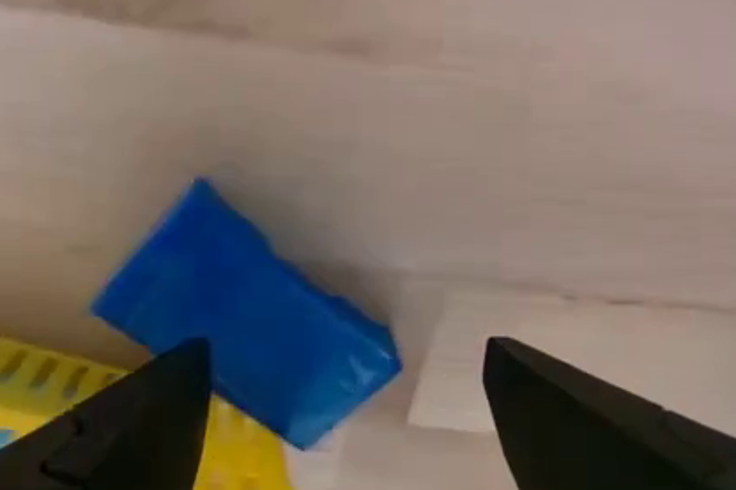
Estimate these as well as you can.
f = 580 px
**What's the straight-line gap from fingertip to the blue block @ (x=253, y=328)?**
2.3 centimeters

